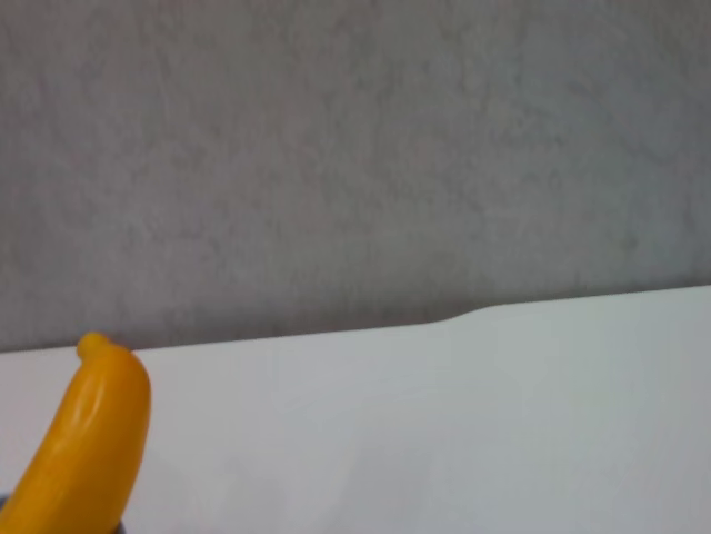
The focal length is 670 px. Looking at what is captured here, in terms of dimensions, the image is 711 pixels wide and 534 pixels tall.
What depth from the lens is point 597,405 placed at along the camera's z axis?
40.7 cm

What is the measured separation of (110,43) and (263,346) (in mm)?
250

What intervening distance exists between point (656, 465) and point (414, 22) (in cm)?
28.4

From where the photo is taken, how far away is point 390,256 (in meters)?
0.519

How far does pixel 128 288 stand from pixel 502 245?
0.317 meters

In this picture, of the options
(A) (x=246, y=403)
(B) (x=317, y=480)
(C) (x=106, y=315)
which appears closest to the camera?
(B) (x=317, y=480)

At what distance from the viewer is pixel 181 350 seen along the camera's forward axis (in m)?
0.567

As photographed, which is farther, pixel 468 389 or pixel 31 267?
pixel 31 267

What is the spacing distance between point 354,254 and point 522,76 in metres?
0.181

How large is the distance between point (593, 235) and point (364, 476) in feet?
0.800

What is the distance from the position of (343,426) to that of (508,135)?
219mm

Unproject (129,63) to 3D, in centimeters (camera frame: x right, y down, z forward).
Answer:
(-15.4, -13.5, 44.6)

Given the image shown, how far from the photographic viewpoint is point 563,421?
1.307 ft

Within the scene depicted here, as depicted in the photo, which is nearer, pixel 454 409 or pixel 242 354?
pixel 454 409

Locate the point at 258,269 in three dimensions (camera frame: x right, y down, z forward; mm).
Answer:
(-85, 1, 544)

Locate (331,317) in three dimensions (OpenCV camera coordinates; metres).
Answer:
(-0.027, 0.042, 0.575)

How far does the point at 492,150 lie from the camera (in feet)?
1.498

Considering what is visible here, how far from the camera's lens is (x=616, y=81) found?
42.2 cm

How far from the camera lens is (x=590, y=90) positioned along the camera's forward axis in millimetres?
427

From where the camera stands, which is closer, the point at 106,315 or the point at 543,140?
the point at 543,140

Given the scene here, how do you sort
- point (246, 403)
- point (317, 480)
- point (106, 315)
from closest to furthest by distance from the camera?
point (317, 480) → point (246, 403) → point (106, 315)

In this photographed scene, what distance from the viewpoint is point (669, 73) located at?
417 millimetres

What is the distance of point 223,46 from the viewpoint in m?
0.431
